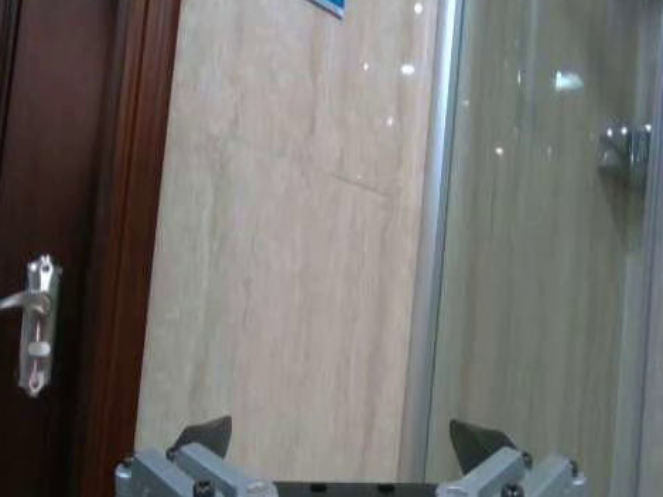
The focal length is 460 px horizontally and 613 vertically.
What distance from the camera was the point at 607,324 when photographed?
61.7 cm

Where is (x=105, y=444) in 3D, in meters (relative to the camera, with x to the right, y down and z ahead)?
(-0.283, 0.184, 0.559)

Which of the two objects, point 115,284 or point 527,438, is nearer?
point 115,284

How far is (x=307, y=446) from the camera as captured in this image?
2.408ft

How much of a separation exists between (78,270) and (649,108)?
790 mm

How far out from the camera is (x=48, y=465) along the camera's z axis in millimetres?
615

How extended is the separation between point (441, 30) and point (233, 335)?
602mm

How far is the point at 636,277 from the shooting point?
0.598 meters

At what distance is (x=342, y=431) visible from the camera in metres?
0.772

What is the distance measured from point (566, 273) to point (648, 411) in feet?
0.560

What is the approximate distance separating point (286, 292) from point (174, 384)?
0.647 feet

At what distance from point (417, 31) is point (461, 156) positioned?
20.0 cm

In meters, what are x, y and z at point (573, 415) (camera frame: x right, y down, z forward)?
(0.333, 0.173, 0.632)

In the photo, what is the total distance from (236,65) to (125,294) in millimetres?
300

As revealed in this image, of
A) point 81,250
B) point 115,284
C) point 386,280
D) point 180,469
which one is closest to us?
point 180,469

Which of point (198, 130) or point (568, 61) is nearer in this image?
point (198, 130)

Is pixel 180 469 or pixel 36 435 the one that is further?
pixel 36 435

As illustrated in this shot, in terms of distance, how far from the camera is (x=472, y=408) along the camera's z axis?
2.492ft

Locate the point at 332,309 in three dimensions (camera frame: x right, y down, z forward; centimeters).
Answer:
(0.3, 7.7, 76.9)

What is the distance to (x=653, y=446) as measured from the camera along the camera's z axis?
0.557 m

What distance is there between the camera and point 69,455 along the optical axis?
0.559 meters

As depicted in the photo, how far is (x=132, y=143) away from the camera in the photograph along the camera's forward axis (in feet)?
1.952

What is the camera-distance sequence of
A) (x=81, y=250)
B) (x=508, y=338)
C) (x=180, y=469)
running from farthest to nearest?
1. (x=508, y=338)
2. (x=81, y=250)
3. (x=180, y=469)
